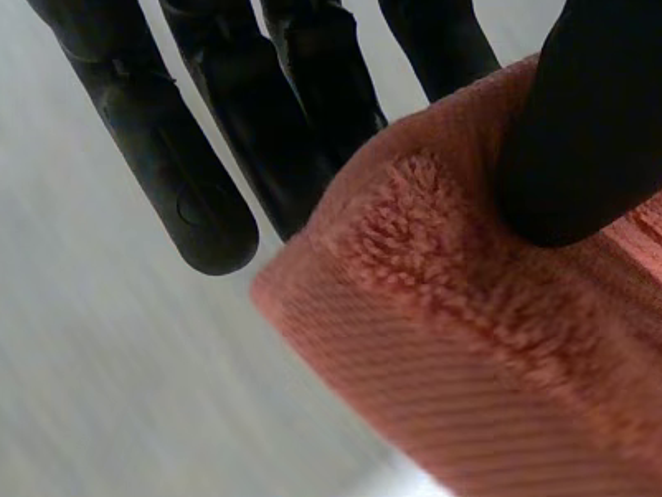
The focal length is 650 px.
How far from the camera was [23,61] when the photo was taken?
0.609 m

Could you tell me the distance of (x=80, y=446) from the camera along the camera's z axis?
0.569m

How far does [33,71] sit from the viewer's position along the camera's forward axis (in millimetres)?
611

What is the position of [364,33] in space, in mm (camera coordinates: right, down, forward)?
(37, -234, 712)

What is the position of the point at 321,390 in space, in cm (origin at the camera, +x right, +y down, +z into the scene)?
(-0.9, 13.9, 63.5)

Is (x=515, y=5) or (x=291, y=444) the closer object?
(x=291, y=444)

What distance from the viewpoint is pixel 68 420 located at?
0.570 meters

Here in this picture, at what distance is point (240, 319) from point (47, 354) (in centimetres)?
16.6

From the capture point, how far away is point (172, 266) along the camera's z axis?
616 mm

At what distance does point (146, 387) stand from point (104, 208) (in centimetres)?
16.5

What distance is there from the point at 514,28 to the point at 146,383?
575 mm

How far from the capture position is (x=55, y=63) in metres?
0.617

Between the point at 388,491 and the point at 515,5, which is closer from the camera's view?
the point at 388,491

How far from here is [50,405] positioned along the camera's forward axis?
0.568 metres

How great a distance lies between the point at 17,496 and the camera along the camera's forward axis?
1.806 feet

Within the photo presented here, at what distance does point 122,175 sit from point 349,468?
1.149 feet
